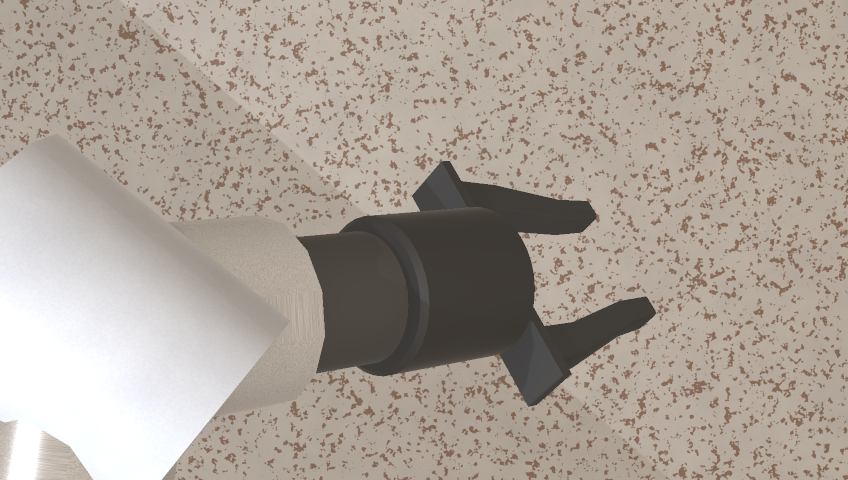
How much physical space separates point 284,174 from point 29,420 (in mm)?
1135

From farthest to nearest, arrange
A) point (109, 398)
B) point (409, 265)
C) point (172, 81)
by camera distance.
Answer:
1. point (172, 81)
2. point (409, 265)
3. point (109, 398)

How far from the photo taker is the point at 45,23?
60.07 inches

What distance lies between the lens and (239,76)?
5.018 feet

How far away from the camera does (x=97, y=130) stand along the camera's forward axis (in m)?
1.53

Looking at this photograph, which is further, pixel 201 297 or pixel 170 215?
pixel 170 215

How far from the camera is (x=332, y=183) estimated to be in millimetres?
1536

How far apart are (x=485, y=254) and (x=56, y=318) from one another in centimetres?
18.3

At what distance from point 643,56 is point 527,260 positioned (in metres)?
1.03

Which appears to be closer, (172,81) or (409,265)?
(409,265)

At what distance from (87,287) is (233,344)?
46 millimetres

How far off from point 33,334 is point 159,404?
42 millimetres

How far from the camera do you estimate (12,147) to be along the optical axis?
1.53m

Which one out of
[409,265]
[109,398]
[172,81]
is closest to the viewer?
[109,398]

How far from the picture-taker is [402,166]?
1.53m

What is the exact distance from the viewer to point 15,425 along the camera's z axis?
16.07 inches

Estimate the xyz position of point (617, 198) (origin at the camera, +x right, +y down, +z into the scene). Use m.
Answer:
(0.215, -0.046, 1.538)

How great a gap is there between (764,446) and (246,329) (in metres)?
1.23

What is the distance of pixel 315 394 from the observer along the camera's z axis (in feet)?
5.07

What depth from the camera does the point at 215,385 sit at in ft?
1.33

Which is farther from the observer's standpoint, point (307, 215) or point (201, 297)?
point (307, 215)

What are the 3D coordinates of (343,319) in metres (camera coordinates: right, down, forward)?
(-0.028, 0.028, 0.484)

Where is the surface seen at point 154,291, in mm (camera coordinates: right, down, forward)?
(-80, 15, 411)
